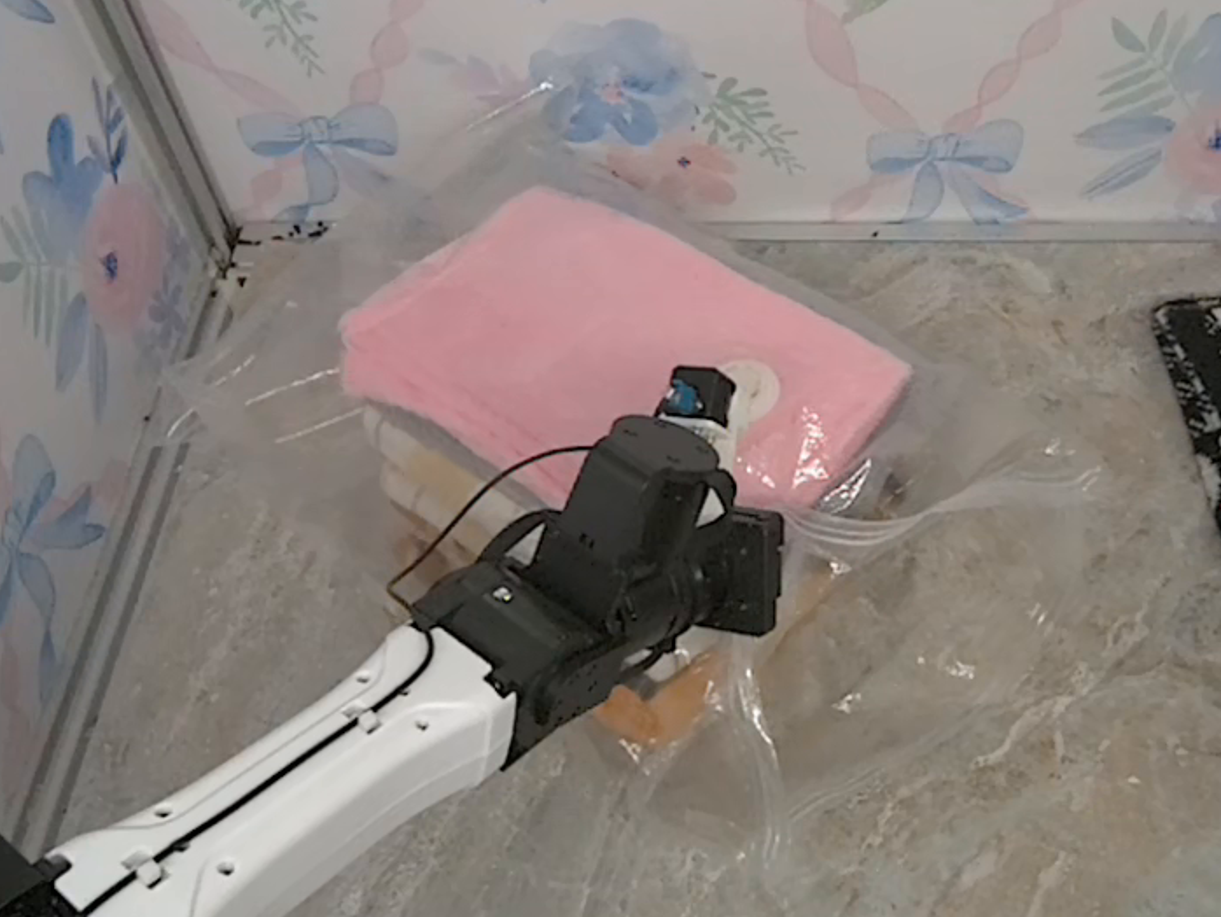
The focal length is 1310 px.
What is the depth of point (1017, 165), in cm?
122.5
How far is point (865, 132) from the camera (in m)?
1.191
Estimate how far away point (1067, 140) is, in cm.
120.3
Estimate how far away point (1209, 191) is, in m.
1.233
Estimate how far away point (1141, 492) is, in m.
1.058
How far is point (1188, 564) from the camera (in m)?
1.021
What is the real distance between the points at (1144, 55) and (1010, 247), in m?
0.211
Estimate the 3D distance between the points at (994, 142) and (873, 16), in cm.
17.9
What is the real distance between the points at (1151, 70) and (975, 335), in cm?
27.7
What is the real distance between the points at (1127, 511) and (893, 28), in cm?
44.5
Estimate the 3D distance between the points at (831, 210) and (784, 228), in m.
0.049
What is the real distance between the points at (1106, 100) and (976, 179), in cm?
13.8
